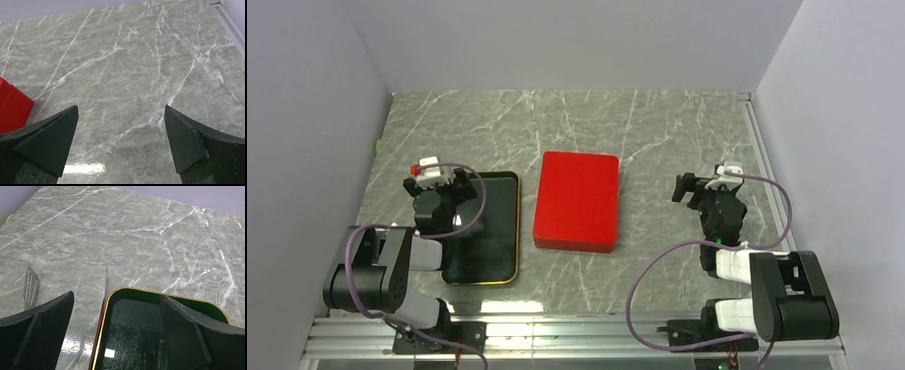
How far apart sideways are the gripper tips and the red box at (11, 104), and in what direction? Round it. Don't use digits.

left by eighteen centimetres

how far in front of the tool tip is the red box at (11, 104), along the approach
Round it. Don't use digits.

six centimetres

